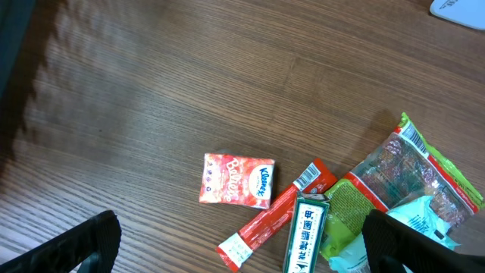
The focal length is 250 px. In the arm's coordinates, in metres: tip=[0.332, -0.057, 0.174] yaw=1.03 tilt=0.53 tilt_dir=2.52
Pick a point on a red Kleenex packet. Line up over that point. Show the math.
Red Kleenex packet: pixel (236, 180)
Going straight down, the gripper lands at: (234, 180)
Offset right in the image ≈ 0.002 m
Offset up in the image ≈ 0.000 m
Image right, in the arm's axes = (cos(yaw), sin(yaw)) = (cos(1.03), sin(1.03)) = (0.515, 0.857)
Image up, in the arm's axes = (-sin(yaw), cos(yaw)) = (-0.857, 0.515)
Move = offset right × image right + offset up × image up = 0.002 × (0.515, 0.857) + 0.000 × (-0.857, 0.515) = (0.001, 0.002) m
Goal = tip + move = (0.332, -0.057) + (0.001, 0.002) = (0.333, -0.055) m
Distance to move = √(0.001² + 0.002²) = 0.002 m
Lined up before moving (within 0.02 m)? 0.002 < 0.02, so yes
